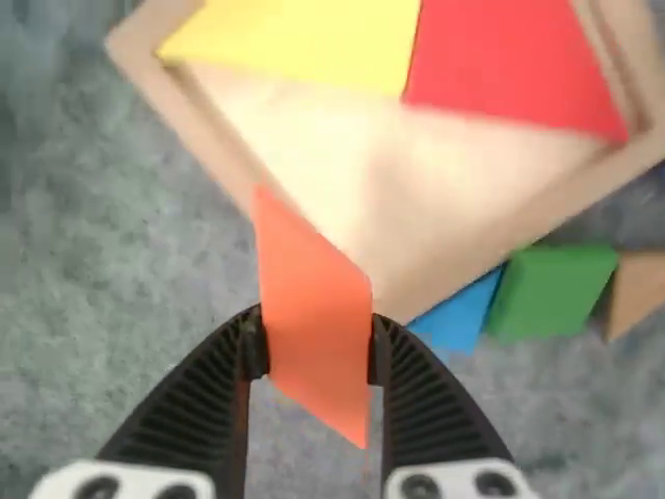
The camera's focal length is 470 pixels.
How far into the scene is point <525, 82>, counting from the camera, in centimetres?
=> The camera is 13.7 cm from point <525, 82>.
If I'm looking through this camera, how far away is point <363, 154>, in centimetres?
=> 15.2 cm.
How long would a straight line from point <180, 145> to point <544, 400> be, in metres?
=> Best guess: 0.174 m.
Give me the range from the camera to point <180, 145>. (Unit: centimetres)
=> That's 15.3 cm.
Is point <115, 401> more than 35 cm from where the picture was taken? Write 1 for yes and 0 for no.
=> 0
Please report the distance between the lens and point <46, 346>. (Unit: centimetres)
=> 18.4 cm or so.
